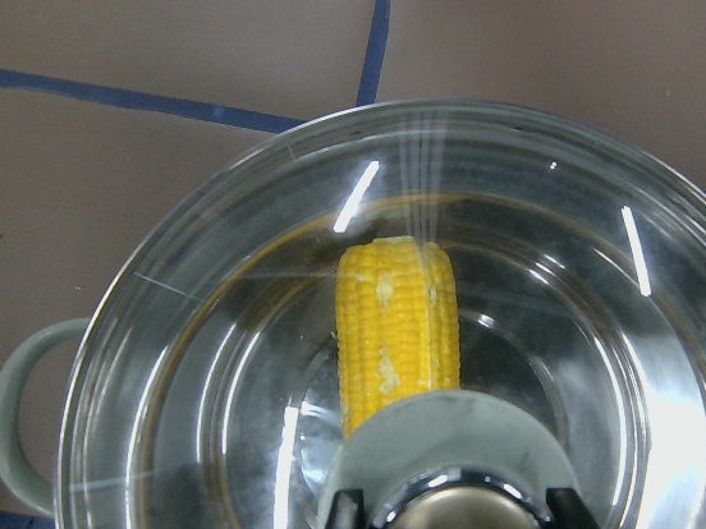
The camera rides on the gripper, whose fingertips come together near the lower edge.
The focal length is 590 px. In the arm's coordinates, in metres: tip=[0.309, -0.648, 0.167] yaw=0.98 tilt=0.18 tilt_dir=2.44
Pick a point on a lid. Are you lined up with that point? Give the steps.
Lid: pixel (673, 427)
Spot straight below the gripper: (455, 524)
Error right in the picture ≈ 0.093 m
Error up in the picture ≈ 0.016 m
Picture right, in the arm's axes = (cos(yaw), sin(yaw)) = (cos(0.98), sin(0.98)) = (0.557, 0.830)
Picture up, in the arm's axes = (-sin(yaw), cos(yaw)) = (-0.830, 0.557)
Move = error right × picture right + error up × picture up = 0.093 × (0.557, 0.830) + 0.016 × (-0.830, 0.557) = (0.039, 0.086) m
Goal = tip + move = (0.309, -0.648) + (0.039, 0.086) = (0.348, -0.562) m
Length of the move = √(0.039² + 0.086²) = 0.094 m
Lined up (within 0.02 m)? 0.094 ≥ 0.02, so no
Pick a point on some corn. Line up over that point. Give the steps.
Corn: pixel (398, 316)
Spot straight below the gripper: (455, 524)
Error right in the picture ≈ -0.015 m
Error up in the picture ≈ 0.061 m
Picture right, in the arm's axes = (cos(yaw), sin(yaw)) = (cos(0.98), sin(0.98)) = (0.557, 0.830)
Picture up, in the arm's axes = (-sin(yaw), cos(yaw)) = (-0.830, 0.557)
Move = error right × picture right + error up × picture up = -0.015 × (0.557, 0.830) + 0.061 × (-0.830, 0.557) = (-0.059, 0.022) m
Goal = tip + move = (0.309, -0.648) + (-0.059, 0.022) = (0.250, -0.626) m
Length of the move = √((-0.059)² + 0.022²) = 0.063 m
Lined up before moving (within 0.02 m)? 0.063 ≥ 0.02, so no
